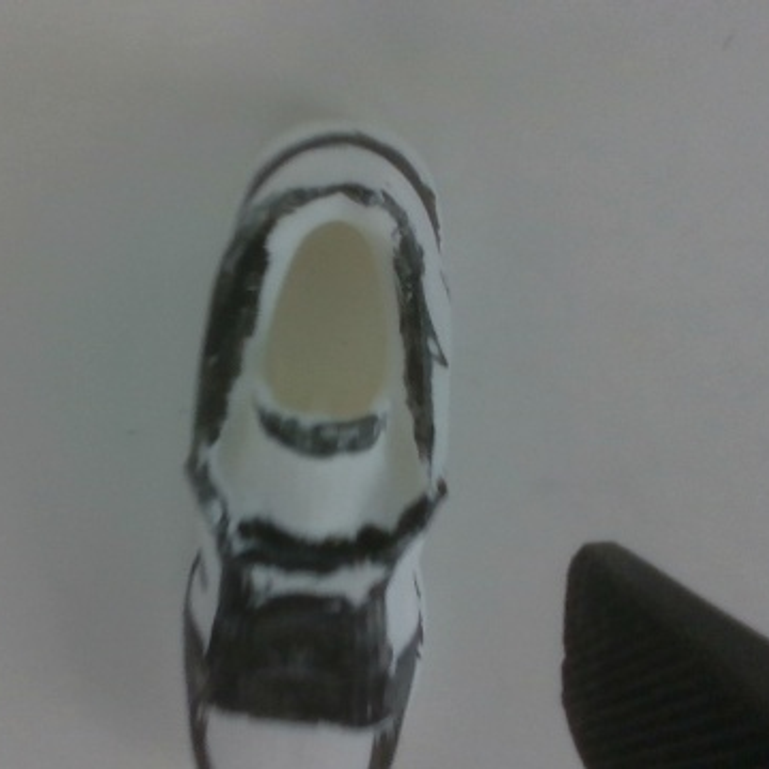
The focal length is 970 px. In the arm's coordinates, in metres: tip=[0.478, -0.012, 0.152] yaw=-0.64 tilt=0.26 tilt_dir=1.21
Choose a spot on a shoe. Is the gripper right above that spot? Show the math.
Shoe: pixel (315, 460)
Where the gripper would land: (291, 512)
Gap right in the picture ≈ 0.004 m
Gap up in the picture ≈ 0.009 m
Picture right, in the arm's axes = (cos(yaw), sin(yaw)) = (cos(-0.64), sin(-0.64)) = (0.802, -0.597)
Picture up, in the arm's axes = (-sin(yaw), cos(yaw)) = (0.597, 0.802)
Move = gap right × picture right + gap up × picture up = 0.004 × (0.802, -0.597) + 0.009 × (0.597, 0.802) = (0.009, 0.005) m
Target = tip + move = (0.478, -0.012) + (0.009, 0.005) = (0.487, -0.007) m
Distance to move = √(0.009² + 0.005²) = 0.010 m
Lined up (within 0.02 m)? 0.010 < 0.02, so yes
